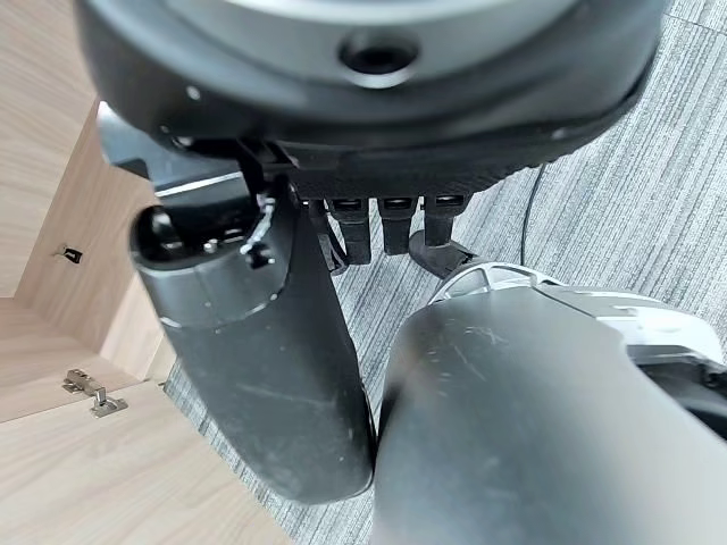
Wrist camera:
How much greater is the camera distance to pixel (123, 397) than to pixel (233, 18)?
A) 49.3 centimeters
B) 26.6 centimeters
A) 49.3 centimeters
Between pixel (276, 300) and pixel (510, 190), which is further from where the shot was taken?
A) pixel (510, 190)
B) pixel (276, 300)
A) pixel (510, 190)
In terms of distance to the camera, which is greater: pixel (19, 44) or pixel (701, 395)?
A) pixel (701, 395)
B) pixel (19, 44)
B) pixel (19, 44)
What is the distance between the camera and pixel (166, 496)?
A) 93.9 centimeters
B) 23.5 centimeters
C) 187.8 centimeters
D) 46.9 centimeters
D) 46.9 centimeters
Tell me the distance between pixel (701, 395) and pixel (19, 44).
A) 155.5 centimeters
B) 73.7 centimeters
B) 73.7 centimeters
